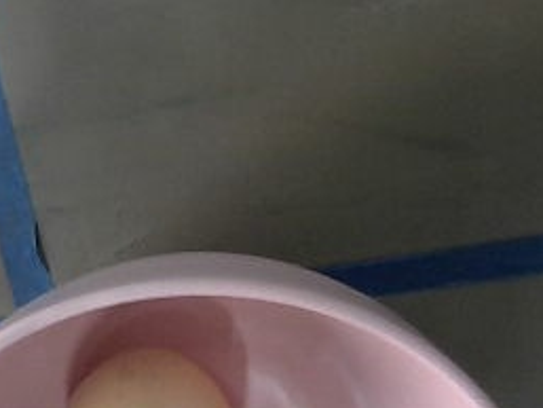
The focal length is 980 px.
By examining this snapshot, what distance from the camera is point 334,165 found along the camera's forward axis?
0.734ft

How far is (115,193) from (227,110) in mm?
32

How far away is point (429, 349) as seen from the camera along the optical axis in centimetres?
18.2

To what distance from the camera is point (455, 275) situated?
235 mm

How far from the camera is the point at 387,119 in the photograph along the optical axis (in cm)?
22.1

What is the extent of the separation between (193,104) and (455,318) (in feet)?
0.27

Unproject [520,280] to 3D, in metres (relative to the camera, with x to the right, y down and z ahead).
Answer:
(0.058, 0.018, 0.236)

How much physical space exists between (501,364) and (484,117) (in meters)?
0.06

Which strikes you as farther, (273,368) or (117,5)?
(273,368)

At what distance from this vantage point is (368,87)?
0.22 meters

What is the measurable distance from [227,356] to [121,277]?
5.8cm

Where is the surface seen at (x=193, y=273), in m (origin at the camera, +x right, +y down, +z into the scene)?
(-0.014, 0.013, 0.176)

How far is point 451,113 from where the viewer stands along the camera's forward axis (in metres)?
0.22

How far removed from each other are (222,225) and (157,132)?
0.03m

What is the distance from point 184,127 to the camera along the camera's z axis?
0.22 m

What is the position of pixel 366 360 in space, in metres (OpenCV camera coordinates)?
(0.021, 0.034, 0.217)

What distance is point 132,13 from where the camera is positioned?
0.687 feet

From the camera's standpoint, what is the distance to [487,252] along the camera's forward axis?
0.23 m

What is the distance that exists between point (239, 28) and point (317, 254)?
56 millimetres
